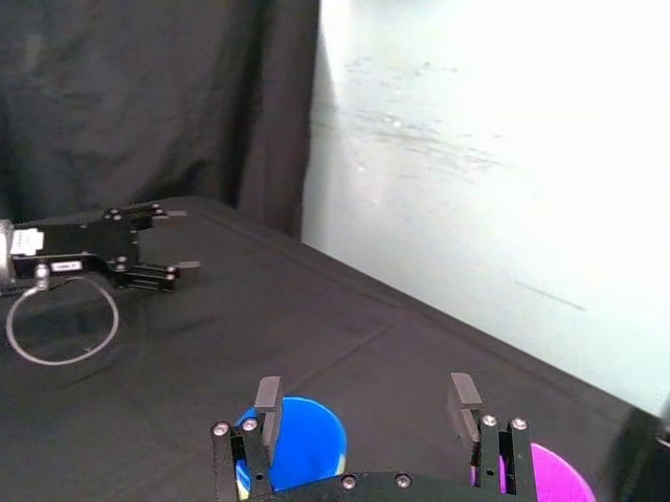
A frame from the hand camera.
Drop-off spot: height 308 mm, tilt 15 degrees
What's the front-to-back distance from the point @ (x=550, y=476) to point (x=137, y=413), relative to the camera (millimeters)? Number only. Answer: 104
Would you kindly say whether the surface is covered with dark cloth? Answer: Yes, it is.
Find the depth of point (x=318, y=112). Report lengths in millimeters. Number only. Answer: 973
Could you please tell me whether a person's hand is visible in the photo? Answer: No, none is visible.
How far back from the lens is point (x=170, y=186) (millimeters)? Number only. Answer: 838
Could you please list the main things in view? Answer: There is a black gripper in the foreground, another black gripper with a looped grey cable at the left, a round blue object, a round magenta object, dark cloth and a pale wall.
How do the point @ (x=305, y=440) and point (x=53, y=470) compare, which is closer to the camera? Answer: point @ (x=305, y=440)
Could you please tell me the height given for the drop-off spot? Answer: The height given for the drop-off spot is 308 mm.
